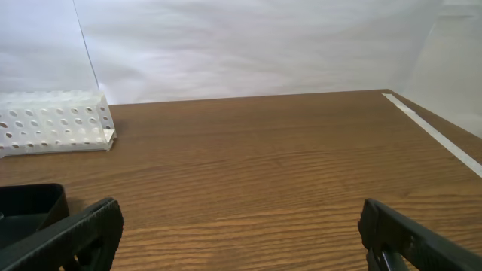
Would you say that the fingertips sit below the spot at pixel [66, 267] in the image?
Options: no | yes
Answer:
no
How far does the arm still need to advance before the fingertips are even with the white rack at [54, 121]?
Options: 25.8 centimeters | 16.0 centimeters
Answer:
25.8 centimeters
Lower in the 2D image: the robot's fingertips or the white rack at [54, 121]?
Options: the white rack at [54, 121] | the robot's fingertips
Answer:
the robot's fingertips
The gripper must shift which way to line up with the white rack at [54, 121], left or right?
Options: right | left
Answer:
left
